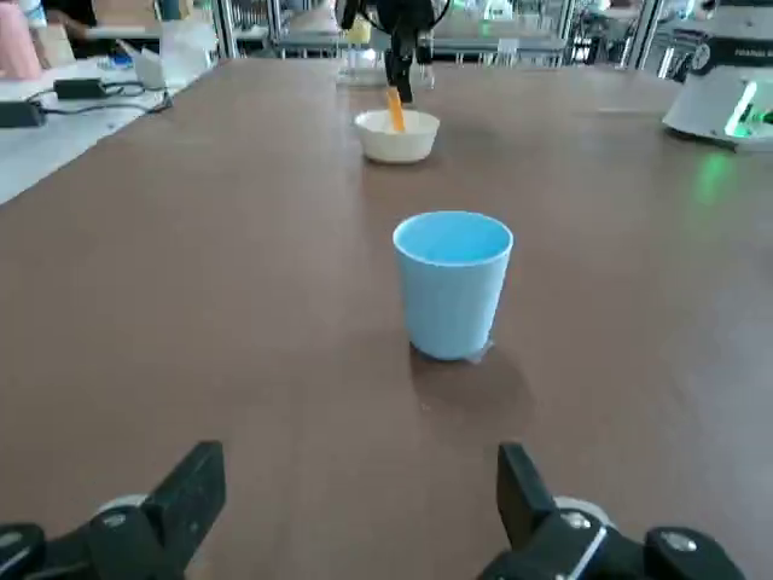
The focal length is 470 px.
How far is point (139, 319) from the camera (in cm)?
35.6
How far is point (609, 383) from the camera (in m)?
0.311
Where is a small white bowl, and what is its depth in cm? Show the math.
Position in the image: (384, 145)
Endpoints: (359, 136), (435, 136)
Apparent size = 435 − 359 = 76 px
Real size ≈ 10.4 cm
Depth = focal length × real size / apparent size = 470 × 10.4 / 76 = 64.3 cm
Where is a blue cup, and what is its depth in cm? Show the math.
Position in the image: (452, 253)
Endpoints: (452, 212), (452, 359)
Apparent size = 359 − 212 = 147 px
Real size ≈ 10.0 cm
Depth = focal length × real size / apparent size = 470 × 10.0 / 147 = 32.0 cm
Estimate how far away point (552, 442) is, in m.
0.271
